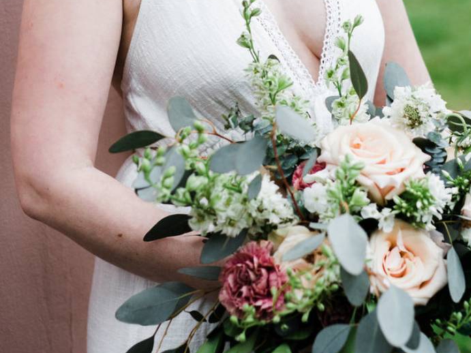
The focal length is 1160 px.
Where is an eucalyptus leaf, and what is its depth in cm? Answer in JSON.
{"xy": [154, 304], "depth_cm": 99.5}
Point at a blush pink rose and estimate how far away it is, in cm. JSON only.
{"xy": [375, 156], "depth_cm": 98.0}
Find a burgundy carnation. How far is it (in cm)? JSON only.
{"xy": [252, 281], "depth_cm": 94.2}
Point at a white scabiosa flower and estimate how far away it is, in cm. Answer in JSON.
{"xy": [415, 109], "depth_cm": 101.8}
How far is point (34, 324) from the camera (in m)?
1.383
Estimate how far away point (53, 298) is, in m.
1.414
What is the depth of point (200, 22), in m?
1.166
